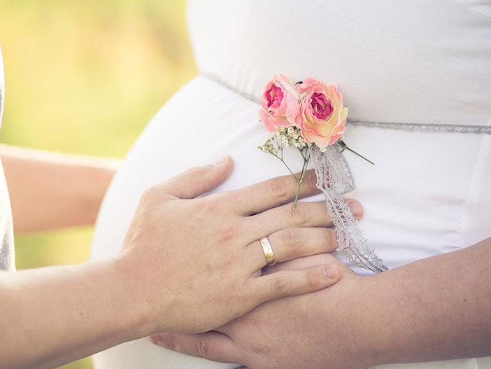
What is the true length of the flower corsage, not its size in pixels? 165 millimeters
